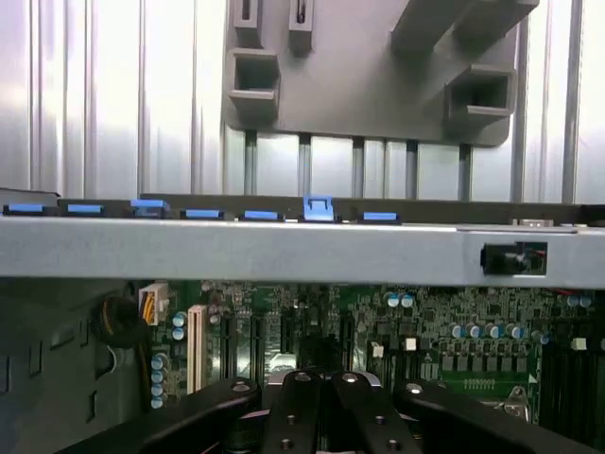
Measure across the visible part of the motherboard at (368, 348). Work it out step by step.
Actual span ≈ 27.5 cm
Edge pixels: (152, 340), (543, 355)
Span in the image = √((543 - 152)² + (355 - 340)²) = 391 px
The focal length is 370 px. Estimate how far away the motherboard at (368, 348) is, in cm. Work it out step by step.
Distance = focal length · actual span / span in the image = 370 · 27.5 / 391 = 26.0 cm
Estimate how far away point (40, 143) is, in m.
0.269
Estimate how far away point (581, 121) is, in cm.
27.6
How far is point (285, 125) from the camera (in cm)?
27.1
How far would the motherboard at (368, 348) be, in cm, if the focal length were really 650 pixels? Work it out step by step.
Distance = focal length · actual span / span in the image = 650 · 27.5 / 391 = 45.7 cm
